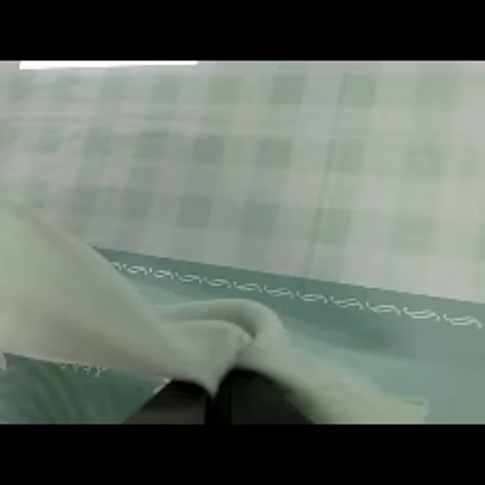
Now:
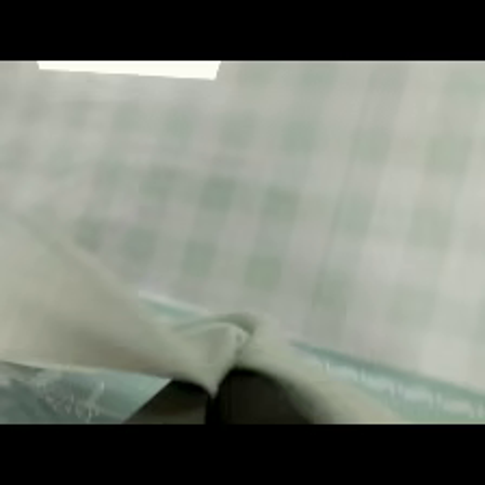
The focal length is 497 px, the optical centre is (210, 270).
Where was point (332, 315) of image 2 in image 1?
[332, 251]
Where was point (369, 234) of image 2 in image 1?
[362, 167]
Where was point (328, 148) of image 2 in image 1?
[314, 85]
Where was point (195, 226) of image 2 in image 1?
[187, 178]
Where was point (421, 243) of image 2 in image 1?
[415, 170]
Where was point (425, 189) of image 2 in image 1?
[416, 115]
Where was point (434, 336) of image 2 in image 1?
[435, 260]
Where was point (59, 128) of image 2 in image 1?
[40, 95]
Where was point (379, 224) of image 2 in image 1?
[372, 155]
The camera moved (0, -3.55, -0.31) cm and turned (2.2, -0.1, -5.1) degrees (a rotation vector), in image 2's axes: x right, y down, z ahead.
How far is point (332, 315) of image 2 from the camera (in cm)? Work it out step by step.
Same point in image 1: (332, 251)
Lens distortion: small
Without the rotation = (332, 251) rotated by (-2.2, 0.1, 5.1) degrees = (333, 281)
Parallax in y = 281 − 315 = -34 px
Pixels from centre = 281 − 270 = 11 px
Depth = (focal length × move down − pixels from centre × move ahead) ÷ parallax = (497 × (-3.55) − 11 × (-0.31)) ÷ (-34) = (-1764.35 − (-3.41)) ÷ (-34) = -1760.94 ÷ (-34) = 51.8 cm
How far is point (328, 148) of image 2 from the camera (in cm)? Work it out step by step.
Same point in image 1: (314, 85)
Lens distortion: small
Without the rotation = (314, 85) rotated by (-2.2, 0.1, 5.1) degrees = (329, 116)
Parallax in y = 116 − 148 = -32 px
Pixels from centre = 116 − 270 = -154 px
Depth = (focal length × move down − pixels from centre × move ahead) ÷ parallax = (497 × (-3.55) − (-154) × (-0.31)) ÷ (-32) = (-1764.35 − 47.74) ÷ (-32) = -1812.09 ÷ (-32) = 56.6 cm
